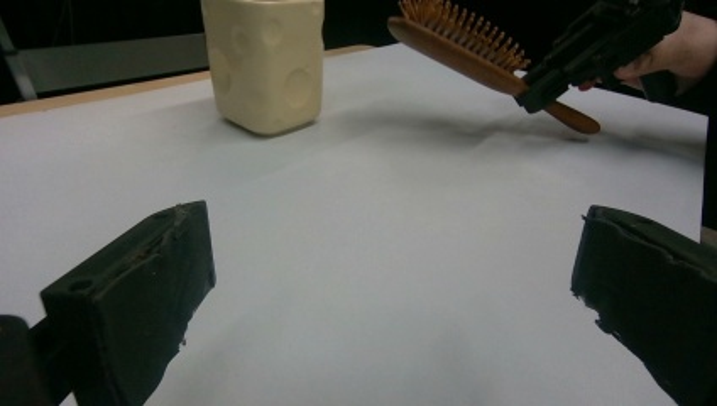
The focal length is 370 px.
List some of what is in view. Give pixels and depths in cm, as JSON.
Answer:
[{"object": "hairbrush", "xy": [460, 44], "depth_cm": 31.9}]

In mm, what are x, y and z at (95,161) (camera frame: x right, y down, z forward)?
(-201, -32, 278)

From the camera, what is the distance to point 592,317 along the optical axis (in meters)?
0.19

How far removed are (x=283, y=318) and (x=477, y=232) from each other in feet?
0.45

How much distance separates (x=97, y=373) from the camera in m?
0.06

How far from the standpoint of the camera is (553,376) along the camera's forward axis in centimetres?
16.1

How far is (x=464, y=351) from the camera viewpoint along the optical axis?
0.17 m

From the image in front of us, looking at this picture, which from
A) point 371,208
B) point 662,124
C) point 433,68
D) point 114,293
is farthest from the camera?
point 433,68

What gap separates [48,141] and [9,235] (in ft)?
0.43

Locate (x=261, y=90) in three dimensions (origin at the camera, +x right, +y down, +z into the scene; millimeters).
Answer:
(-81, -94, 304)

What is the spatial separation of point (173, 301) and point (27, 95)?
1777 millimetres

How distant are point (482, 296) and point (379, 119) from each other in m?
0.25

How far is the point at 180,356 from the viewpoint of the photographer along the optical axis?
155 millimetres

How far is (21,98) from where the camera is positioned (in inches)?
52.47

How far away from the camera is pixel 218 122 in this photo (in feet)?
1.16

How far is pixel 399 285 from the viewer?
19.9cm

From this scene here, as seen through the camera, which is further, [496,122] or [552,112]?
[496,122]

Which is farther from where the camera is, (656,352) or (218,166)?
(218,166)
